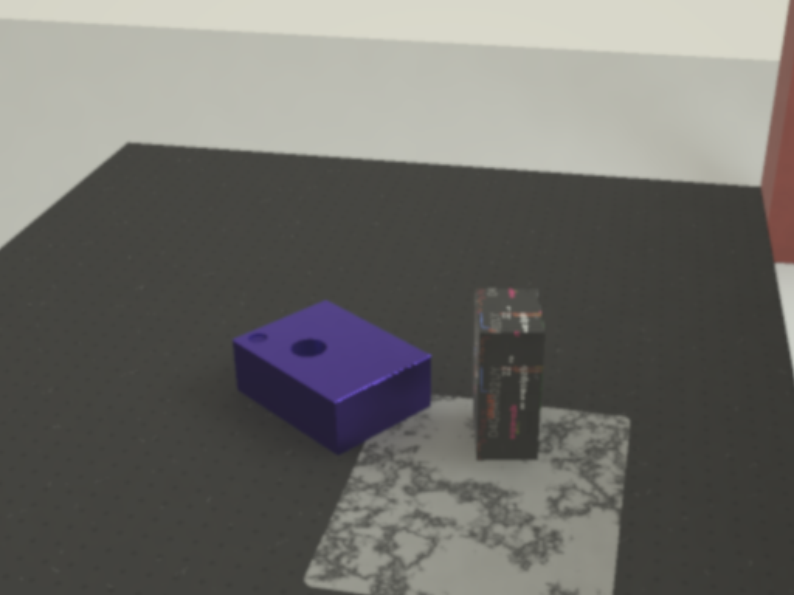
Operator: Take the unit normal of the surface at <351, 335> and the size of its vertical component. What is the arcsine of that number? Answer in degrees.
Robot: ~90 degrees.
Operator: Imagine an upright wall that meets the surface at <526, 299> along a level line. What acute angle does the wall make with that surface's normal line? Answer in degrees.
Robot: ~0 degrees.
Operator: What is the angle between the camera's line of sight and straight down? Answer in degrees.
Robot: ~62 degrees.
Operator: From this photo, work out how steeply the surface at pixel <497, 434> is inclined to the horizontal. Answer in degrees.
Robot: ~90 degrees.
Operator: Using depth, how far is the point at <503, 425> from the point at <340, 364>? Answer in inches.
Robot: ~7 inches.
